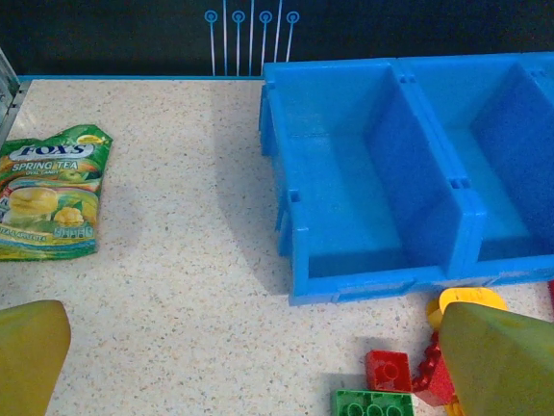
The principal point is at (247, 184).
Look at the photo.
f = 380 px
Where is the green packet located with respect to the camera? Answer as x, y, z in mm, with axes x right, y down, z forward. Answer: (-222, 32, 393)
